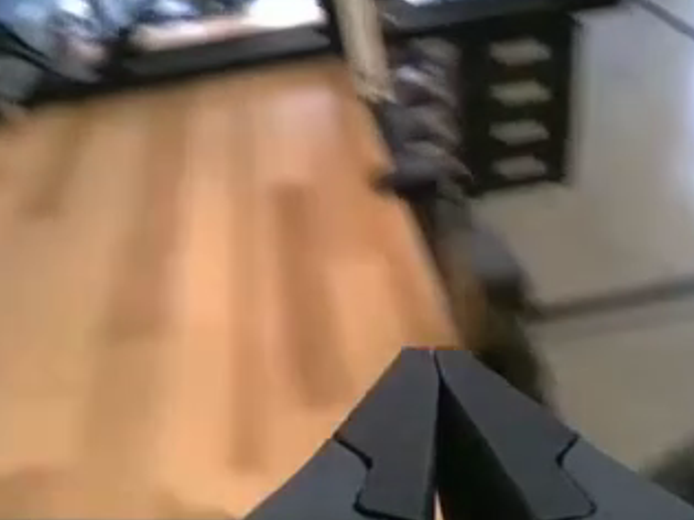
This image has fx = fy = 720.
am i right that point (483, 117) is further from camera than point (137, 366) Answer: yes
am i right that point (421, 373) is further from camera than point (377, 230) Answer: no
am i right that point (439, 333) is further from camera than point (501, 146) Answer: no
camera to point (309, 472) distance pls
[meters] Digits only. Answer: 0.068
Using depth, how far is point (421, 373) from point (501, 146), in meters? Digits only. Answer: 0.745
